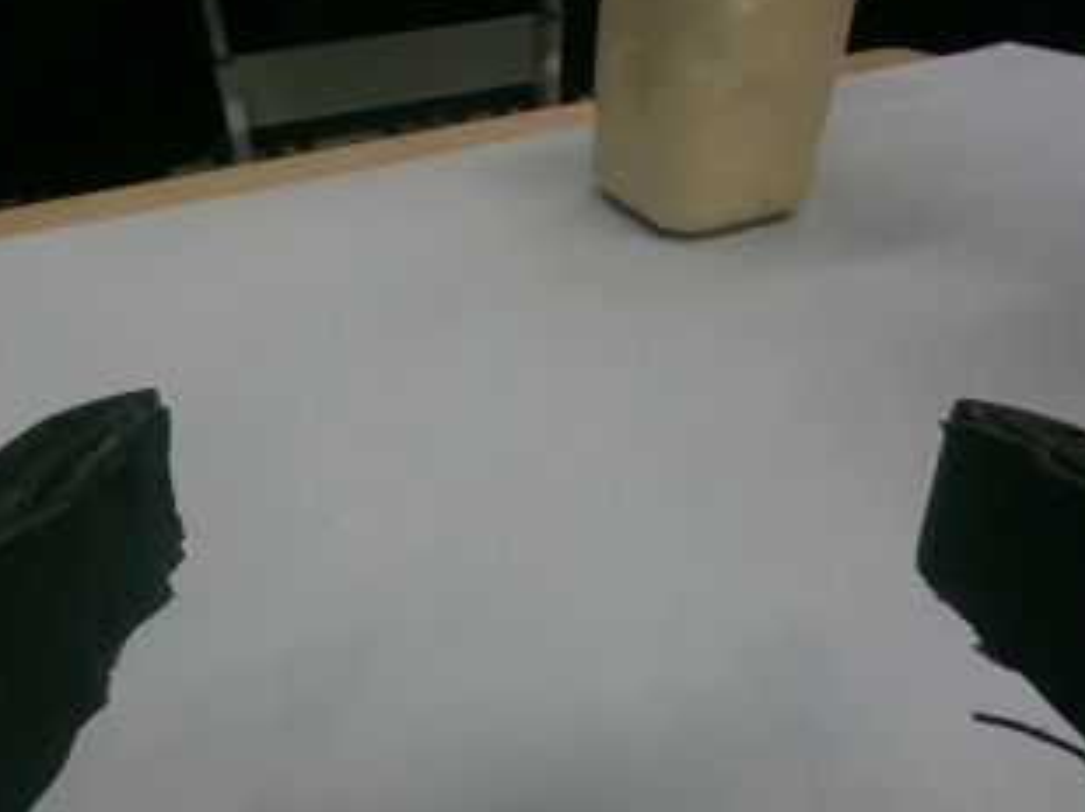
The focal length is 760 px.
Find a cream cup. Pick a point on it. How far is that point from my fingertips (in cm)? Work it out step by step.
Where the fingertips would meet: at (540, 446), depth ≈ 11.4 cm
Cream cup: at (719, 89), depth ≈ 29.4 cm
Ahead = object depth - fingertip depth = 29.4 - 11.4 = 18.0 cm
Right of the fingertips ≈ 8.5 cm
Down from the fingertips ≈ -12.7 cm
Total distance = √(ahead² + right² + down²) = √(18.0² + 8.5² + (-12.7)²) = 23.6 cm
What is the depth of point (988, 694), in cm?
16.4
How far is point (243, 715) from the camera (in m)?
0.166
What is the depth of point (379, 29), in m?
1.700
